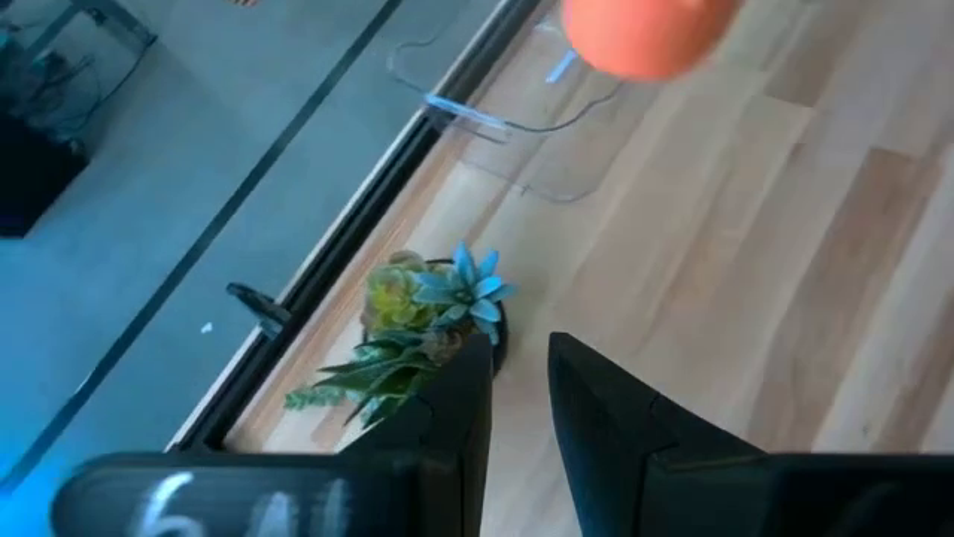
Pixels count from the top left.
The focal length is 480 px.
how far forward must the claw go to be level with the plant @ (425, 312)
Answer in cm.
18.0 cm

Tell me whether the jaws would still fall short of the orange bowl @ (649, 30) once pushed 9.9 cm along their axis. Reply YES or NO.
YES

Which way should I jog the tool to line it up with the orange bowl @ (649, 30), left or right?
Right

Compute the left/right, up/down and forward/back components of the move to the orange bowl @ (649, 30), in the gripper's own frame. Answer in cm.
Right 6.2 cm; up 8.3 cm; forward 13.3 cm

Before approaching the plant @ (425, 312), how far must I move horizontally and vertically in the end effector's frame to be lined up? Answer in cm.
Left 4.5 cm; down 7.2 cm

